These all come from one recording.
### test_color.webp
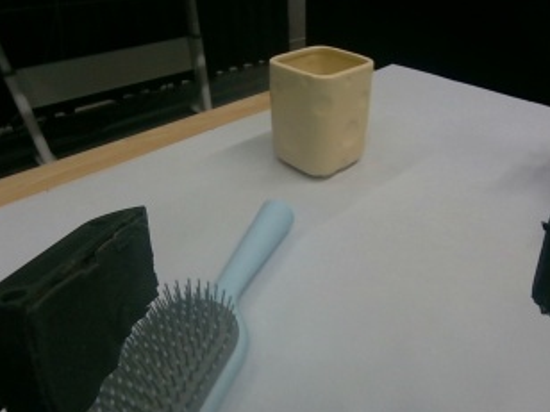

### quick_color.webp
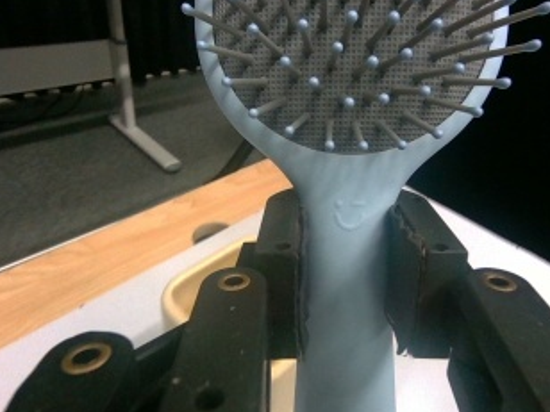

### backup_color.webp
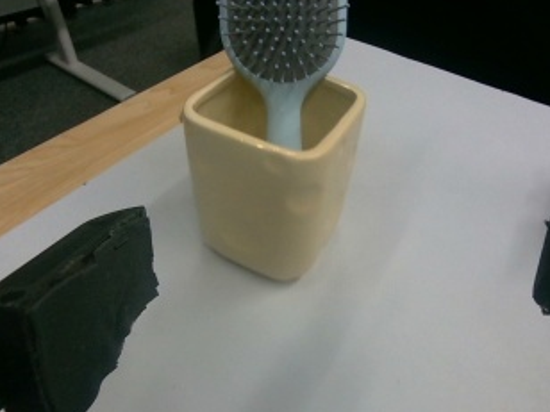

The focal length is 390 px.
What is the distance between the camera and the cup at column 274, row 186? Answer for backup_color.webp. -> roughly 193 millimetres
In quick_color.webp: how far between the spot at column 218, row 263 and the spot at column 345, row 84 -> roughly 180 millimetres
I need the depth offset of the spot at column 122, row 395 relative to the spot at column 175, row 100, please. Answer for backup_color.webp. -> roughly -234 millimetres
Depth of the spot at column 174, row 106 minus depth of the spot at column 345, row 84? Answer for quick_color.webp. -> roughly 2007 millimetres
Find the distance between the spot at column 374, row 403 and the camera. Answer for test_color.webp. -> roughly 220 millimetres
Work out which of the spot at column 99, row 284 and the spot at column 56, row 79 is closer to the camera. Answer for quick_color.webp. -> the spot at column 99, row 284
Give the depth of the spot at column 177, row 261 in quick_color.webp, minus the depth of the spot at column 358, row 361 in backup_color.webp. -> 157 millimetres
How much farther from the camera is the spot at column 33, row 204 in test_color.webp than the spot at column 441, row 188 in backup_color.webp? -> 65 millimetres
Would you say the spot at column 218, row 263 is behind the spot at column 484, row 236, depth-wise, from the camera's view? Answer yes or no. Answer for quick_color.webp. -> no
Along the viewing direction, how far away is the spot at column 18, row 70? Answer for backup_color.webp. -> roughly 1657 millimetres
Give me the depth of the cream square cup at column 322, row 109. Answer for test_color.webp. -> roughly 357 millimetres
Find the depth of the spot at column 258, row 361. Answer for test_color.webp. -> roughly 247 millimetres
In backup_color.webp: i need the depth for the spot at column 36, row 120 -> roughly 1438 millimetres
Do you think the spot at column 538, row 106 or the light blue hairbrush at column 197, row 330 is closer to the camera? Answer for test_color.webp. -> the light blue hairbrush at column 197, row 330
